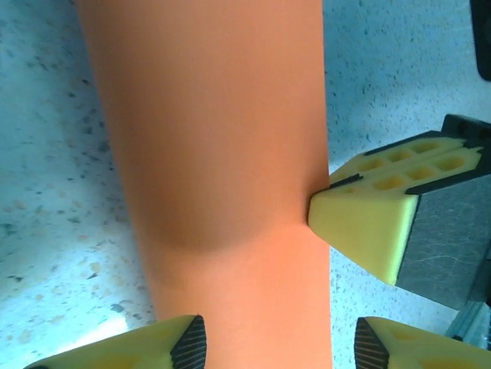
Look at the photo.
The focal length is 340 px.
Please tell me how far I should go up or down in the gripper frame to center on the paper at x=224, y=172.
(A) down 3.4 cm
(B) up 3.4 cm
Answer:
B
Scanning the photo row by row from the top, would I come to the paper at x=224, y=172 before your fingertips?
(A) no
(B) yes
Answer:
B
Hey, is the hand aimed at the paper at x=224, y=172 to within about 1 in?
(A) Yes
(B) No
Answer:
B
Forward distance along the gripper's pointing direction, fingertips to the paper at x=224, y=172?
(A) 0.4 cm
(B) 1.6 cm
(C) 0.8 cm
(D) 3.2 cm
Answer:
D
